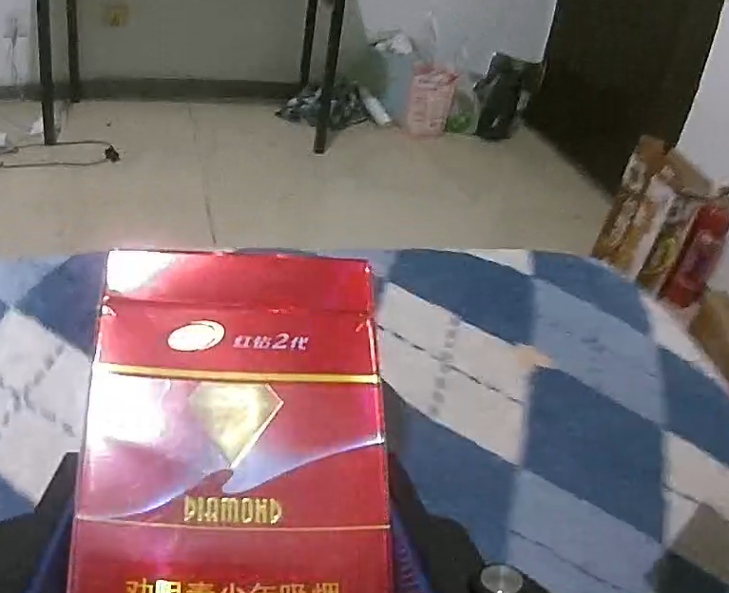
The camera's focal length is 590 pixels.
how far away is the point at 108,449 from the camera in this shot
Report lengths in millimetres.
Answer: 93
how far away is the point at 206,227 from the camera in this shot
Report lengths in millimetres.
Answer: 1323
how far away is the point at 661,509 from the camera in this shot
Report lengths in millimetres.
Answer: 367
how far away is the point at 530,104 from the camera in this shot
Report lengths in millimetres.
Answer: 2305
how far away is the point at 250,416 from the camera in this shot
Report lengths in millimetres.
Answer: 103
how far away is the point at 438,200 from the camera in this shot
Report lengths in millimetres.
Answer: 1675
